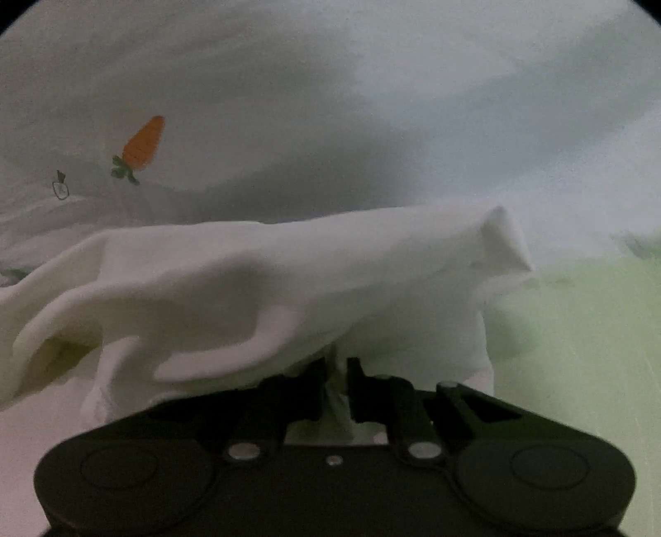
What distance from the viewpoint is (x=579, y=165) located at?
0.194m

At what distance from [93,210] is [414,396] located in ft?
0.980

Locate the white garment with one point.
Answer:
(289, 281)

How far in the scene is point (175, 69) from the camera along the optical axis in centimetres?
13.7

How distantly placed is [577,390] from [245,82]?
282mm

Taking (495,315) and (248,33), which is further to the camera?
(495,315)

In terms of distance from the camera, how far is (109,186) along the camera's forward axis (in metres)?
0.195

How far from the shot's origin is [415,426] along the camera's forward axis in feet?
0.212

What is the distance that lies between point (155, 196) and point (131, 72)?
101 mm

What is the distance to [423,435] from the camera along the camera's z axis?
2.39 inches

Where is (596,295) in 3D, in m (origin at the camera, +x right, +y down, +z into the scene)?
(0.213, 0.008, 0.188)

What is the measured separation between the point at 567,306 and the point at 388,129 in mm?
182

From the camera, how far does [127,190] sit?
0.199m

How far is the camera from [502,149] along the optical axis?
195mm

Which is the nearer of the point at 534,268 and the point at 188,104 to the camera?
the point at 188,104

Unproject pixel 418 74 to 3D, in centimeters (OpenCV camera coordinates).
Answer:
(5.2, -13.4, 15.7)

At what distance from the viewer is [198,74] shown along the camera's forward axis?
144 millimetres

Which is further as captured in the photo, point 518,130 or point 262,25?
point 518,130
